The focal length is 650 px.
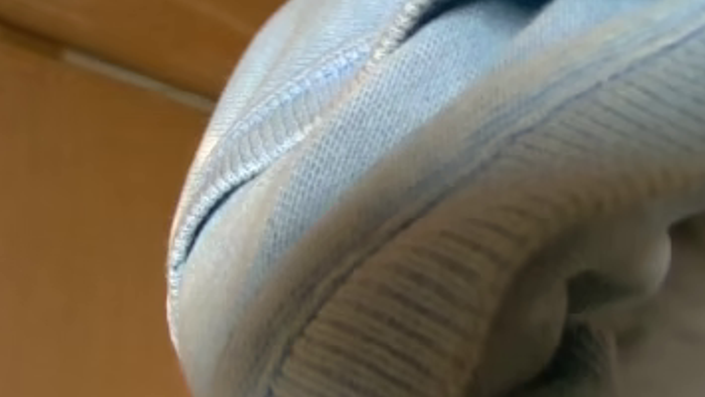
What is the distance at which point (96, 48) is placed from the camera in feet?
1.082

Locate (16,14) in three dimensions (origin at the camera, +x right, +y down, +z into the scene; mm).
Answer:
(-153, -84, 292)

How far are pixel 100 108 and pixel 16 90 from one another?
0.047 m

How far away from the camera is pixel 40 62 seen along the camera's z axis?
1.072ft

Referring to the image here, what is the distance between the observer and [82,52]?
33.4 cm

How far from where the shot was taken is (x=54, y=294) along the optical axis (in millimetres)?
316

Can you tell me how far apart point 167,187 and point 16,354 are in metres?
0.127

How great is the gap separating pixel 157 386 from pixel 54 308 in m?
0.076

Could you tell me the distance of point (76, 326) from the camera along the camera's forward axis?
1.061 ft

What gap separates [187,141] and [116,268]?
0.095 metres

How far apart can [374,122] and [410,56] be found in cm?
1.0

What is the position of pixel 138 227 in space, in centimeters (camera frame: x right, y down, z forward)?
(-12.1, 1.6, 36.4)

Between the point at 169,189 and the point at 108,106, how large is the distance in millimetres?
60

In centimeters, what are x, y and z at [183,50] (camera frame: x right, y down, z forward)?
(-8.8, -7.7, 33.6)

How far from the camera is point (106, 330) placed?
337 millimetres

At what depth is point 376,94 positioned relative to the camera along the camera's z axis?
87 mm

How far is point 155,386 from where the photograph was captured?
0.357 m

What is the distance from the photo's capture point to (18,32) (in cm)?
30.9
